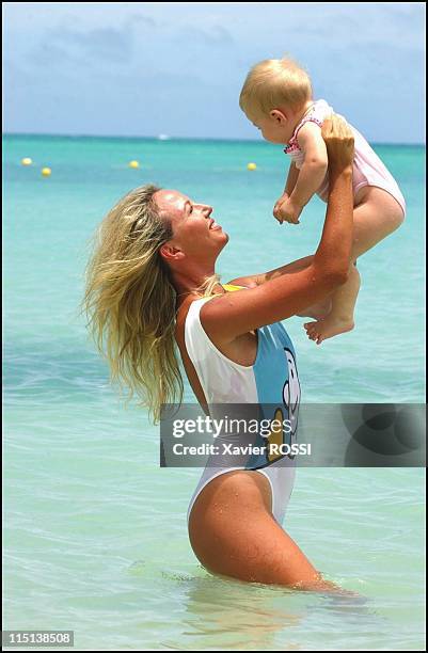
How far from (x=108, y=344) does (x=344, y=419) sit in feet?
21.0

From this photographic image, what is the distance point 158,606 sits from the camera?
762 centimetres

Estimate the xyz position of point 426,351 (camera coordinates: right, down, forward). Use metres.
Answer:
(1.62, 0.19, 17.87)

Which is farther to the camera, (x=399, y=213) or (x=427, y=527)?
(x=427, y=527)

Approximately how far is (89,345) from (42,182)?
46407 mm

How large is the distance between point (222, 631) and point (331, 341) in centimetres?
1101

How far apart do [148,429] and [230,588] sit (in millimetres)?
5565

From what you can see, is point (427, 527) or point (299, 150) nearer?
point (299, 150)

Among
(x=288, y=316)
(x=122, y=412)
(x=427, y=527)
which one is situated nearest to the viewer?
(x=288, y=316)

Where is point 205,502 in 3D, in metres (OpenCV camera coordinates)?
(-0.03, 0.52, 6.96)

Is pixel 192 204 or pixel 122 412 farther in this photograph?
pixel 122 412

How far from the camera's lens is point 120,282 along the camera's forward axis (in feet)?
23.1

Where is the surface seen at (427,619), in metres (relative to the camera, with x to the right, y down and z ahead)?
(0.70, 0.97, 7.69)

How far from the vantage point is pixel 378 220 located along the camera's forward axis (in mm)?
6864

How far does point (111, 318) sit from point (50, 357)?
9.14 m

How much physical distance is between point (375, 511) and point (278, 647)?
3594mm

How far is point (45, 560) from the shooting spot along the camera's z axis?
8842mm

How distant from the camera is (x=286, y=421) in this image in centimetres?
707

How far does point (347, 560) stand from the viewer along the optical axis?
359 inches

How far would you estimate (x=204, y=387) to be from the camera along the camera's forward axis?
704cm

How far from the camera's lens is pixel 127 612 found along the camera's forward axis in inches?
298

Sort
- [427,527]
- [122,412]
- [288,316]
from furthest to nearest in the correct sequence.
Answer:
[122,412] > [427,527] > [288,316]

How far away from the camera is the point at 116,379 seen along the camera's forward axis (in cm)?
754
